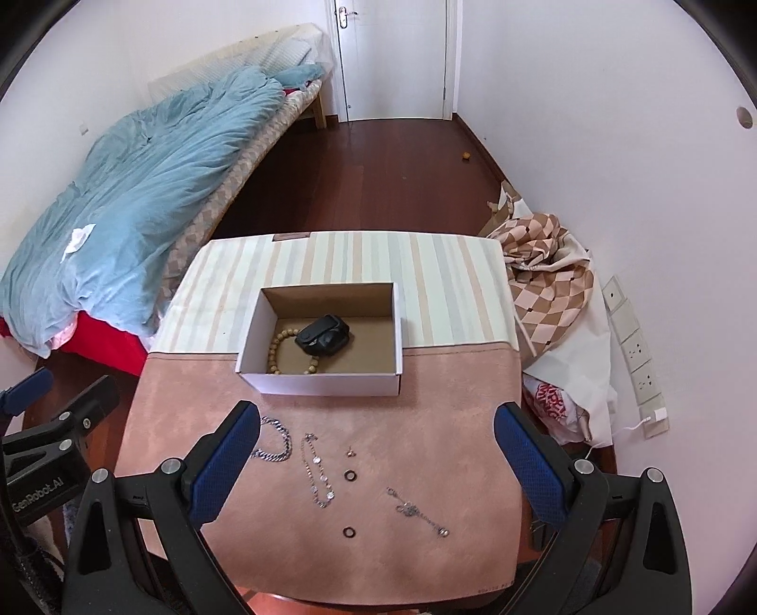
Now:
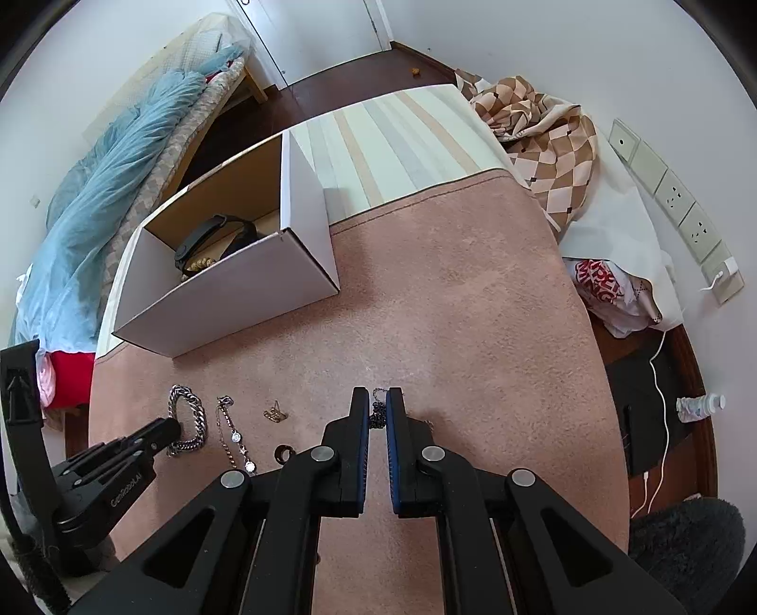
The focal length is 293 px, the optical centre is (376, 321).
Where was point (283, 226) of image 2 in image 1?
[396, 371]
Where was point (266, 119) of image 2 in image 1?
[319, 149]
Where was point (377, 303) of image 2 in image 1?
[417, 409]
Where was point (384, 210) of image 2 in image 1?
[432, 351]
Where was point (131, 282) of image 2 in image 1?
[251, 335]
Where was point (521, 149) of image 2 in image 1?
[530, 278]
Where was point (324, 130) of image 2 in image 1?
[401, 251]
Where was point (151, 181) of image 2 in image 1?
[221, 192]
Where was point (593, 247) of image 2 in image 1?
[555, 375]
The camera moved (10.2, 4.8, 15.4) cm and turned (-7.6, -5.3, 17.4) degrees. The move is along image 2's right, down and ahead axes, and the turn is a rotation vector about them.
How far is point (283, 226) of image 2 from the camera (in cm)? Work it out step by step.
Match in image 1: (396, 371)
Lens distortion: too large to triangulate
Depth by eye ≈ 13.3 cm
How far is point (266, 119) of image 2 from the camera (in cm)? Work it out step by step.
Match in image 1: (319, 149)
Lens distortion: too large to triangulate
Depth by eye ≈ 142.5 cm
